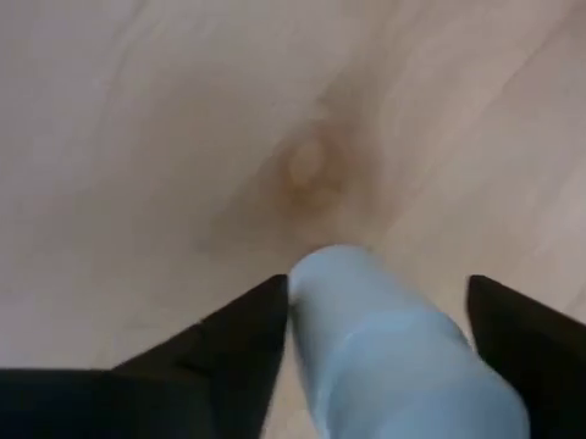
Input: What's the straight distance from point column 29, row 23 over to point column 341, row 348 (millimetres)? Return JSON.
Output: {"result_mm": 102}
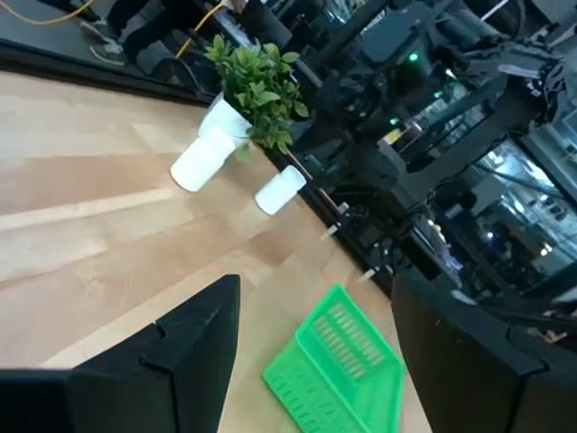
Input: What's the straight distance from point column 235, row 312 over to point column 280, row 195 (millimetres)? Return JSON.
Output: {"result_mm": 484}
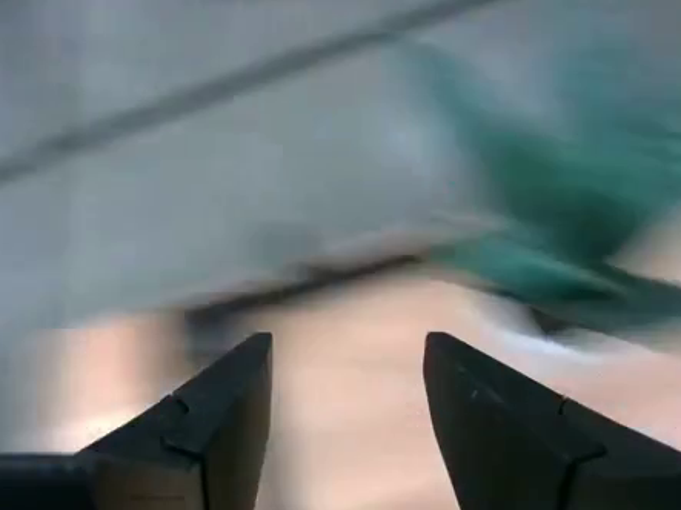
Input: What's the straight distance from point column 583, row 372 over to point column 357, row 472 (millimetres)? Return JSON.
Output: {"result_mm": 180}
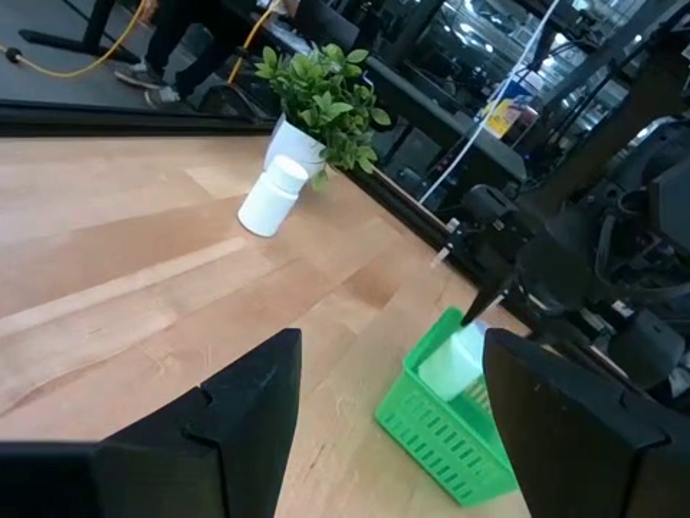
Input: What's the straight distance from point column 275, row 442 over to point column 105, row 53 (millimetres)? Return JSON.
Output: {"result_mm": 2883}
